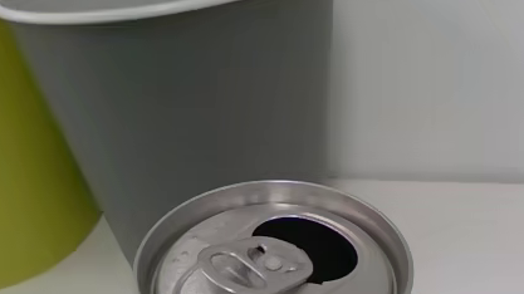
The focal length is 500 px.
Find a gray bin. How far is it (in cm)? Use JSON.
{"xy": [157, 78], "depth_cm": 23.8}
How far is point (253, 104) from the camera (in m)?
0.26
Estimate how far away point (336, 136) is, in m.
0.46
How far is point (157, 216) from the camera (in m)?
0.30
